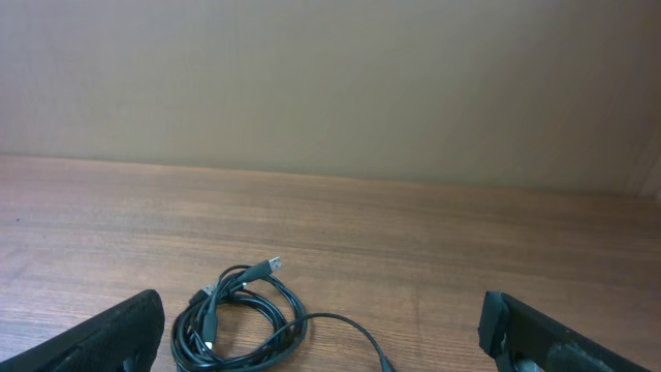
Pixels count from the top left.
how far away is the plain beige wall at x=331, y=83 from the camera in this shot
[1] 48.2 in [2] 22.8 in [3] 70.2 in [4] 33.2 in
[2]
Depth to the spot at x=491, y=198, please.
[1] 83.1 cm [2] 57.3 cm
[2]
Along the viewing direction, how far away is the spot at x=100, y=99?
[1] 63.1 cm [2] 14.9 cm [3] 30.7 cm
[1]
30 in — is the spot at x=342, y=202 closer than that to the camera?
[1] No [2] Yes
[2]
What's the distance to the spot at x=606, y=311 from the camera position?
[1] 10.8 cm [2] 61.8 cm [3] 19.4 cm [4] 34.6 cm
[4]
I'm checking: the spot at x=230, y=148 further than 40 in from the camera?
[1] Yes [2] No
[2]
